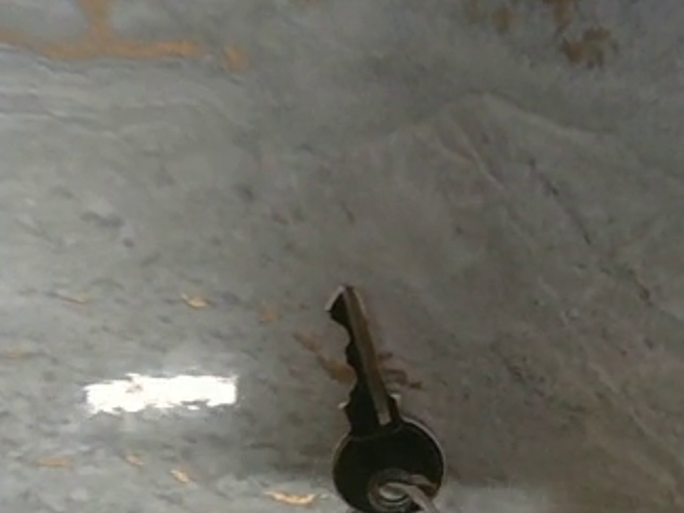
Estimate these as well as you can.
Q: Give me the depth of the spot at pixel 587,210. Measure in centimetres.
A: 8.8
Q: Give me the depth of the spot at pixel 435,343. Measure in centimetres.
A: 9.7
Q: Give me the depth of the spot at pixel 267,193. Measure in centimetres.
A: 9.5
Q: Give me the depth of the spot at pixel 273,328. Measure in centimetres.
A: 10.1
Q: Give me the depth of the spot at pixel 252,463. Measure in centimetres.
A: 10.8
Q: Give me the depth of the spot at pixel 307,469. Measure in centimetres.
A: 10.7
